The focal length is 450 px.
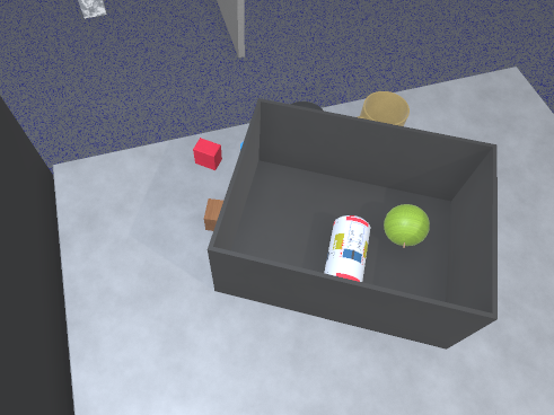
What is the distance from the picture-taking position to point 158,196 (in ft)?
2.84

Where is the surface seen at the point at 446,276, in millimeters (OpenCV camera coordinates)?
(301, 124, 812)

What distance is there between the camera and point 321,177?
2.976 feet

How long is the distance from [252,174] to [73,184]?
35.7 cm

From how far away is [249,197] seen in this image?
0.87m

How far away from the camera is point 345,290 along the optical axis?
637 mm

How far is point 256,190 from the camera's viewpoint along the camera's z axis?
0.88 meters

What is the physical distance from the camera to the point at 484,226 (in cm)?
70.5

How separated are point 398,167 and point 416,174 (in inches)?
1.45

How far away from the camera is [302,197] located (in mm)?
880

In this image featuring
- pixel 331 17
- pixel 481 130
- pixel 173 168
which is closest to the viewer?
pixel 173 168

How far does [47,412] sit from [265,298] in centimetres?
36.4

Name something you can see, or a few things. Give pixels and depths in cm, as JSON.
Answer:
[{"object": "block", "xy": [208, 153], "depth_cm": 86.5}, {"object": "jar", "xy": [348, 248], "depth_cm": 75.7}]

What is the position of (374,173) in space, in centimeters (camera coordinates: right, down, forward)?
(18.5, -6.6, 87.4)

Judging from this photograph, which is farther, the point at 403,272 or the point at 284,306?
the point at 403,272

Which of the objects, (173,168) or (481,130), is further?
(481,130)

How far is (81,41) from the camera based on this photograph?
2.24 metres

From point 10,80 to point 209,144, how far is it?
1.73m
